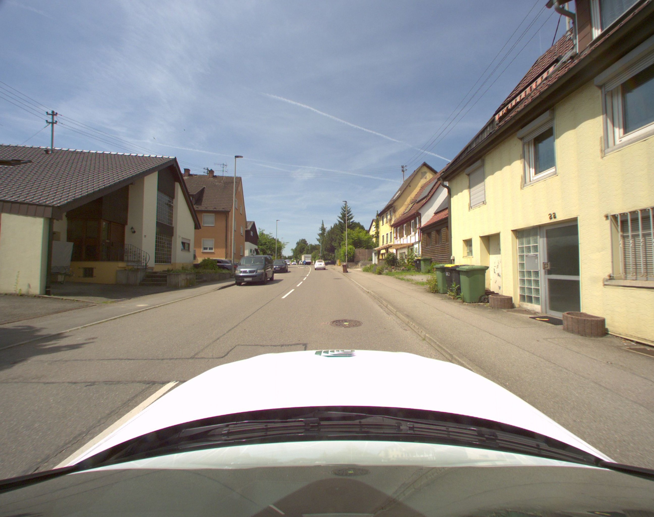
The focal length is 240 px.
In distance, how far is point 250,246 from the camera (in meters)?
44.0

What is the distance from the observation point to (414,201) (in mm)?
25056

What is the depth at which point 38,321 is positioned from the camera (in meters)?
6.00

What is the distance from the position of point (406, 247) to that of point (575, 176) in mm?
18245

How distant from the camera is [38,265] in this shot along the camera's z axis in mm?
8227

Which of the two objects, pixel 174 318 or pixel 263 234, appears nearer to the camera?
pixel 174 318

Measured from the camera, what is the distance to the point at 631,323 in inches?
150

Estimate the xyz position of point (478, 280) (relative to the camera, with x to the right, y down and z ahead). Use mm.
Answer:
(4239, 655, 7077)

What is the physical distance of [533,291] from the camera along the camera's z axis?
584 cm

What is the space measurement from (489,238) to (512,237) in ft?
4.46

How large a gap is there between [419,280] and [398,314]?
7.51 meters

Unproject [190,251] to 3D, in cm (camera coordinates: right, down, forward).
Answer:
(-1184, -46, 2060)

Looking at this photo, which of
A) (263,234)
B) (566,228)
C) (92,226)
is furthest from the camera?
(263,234)

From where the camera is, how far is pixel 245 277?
1524 centimetres

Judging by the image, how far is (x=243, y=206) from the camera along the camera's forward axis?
3540 centimetres

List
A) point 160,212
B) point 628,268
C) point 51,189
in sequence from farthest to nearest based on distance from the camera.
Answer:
point 160,212, point 51,189, point 628,268

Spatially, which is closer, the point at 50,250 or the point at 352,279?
the point at 50,250

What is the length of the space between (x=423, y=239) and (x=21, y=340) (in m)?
19.5

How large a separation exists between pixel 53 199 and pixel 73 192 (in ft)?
3.29

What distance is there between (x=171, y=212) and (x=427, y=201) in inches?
768

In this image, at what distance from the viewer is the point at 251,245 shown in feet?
149

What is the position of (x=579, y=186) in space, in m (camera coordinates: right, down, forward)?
(4.70, -1.31, 4.63)
